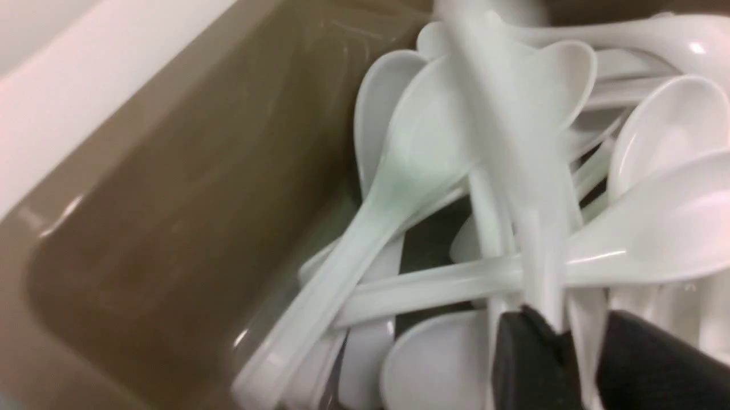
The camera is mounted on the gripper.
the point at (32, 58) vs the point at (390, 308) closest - The point at (390, 308)
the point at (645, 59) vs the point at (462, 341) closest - The point at (462, 341)
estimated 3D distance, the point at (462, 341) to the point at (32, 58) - 314 millimeters
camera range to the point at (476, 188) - 188 millimeters
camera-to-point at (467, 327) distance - 173 millimeters
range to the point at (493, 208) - 183 millimeters
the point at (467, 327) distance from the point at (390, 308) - 27 millimeters
